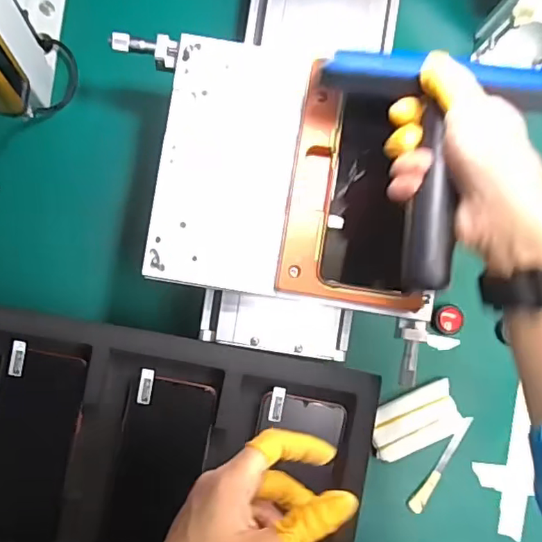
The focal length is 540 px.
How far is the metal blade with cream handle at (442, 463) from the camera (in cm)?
56.5
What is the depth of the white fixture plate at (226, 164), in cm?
44.3
